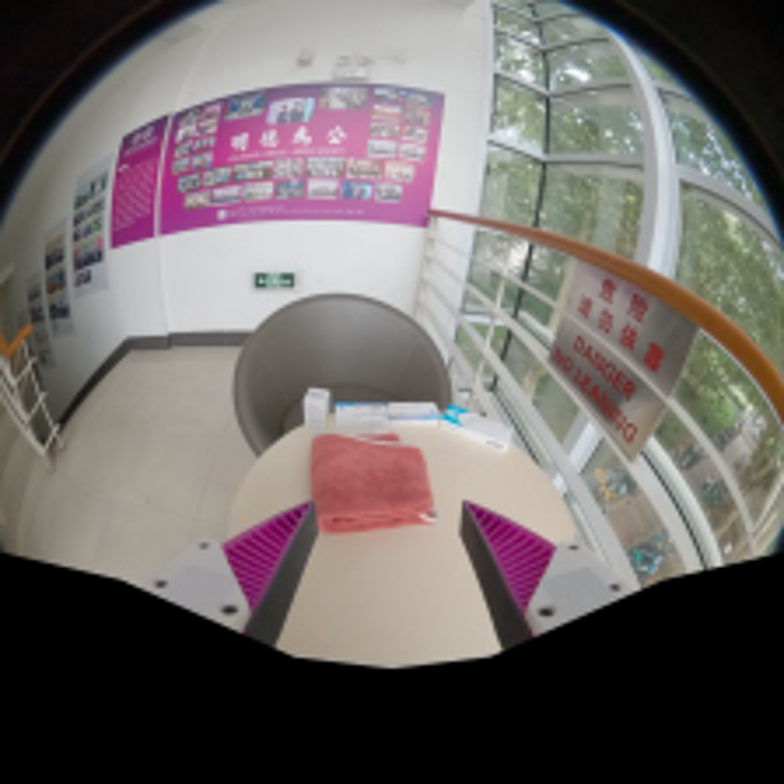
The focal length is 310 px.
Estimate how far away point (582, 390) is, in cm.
64.0
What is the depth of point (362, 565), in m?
0.378
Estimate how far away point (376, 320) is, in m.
1.216
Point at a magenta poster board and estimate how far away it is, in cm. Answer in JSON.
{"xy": [299, 152], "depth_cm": 158.1}
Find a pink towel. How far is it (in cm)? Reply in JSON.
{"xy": [369, 484], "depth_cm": 44.9}
